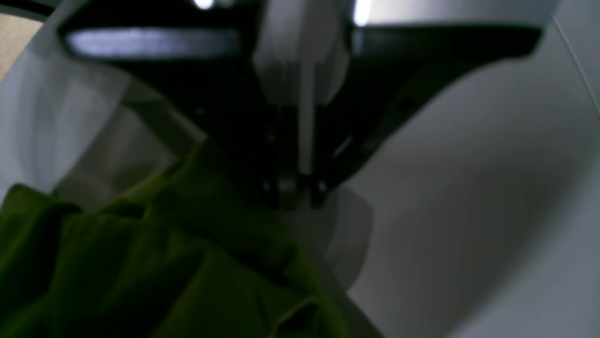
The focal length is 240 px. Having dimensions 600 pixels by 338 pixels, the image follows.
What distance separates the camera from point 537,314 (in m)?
0.096

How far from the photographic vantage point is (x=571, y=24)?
87 millimetres

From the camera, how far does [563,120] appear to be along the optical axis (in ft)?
0.313

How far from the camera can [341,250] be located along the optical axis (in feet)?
0.364

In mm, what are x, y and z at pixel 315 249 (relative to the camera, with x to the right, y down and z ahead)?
(7, 38, 110)

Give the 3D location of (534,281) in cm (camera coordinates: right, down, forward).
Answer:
(9.3, 4.5, 9.8)

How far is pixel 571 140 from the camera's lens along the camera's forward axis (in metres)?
0.094

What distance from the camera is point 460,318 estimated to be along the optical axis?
0.104 m

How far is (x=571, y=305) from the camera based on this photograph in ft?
0.291

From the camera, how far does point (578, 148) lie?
9.3 centimetres

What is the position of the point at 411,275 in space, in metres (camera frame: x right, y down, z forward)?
(0.048, 0.046, 0.107)

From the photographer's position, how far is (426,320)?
10.6cm
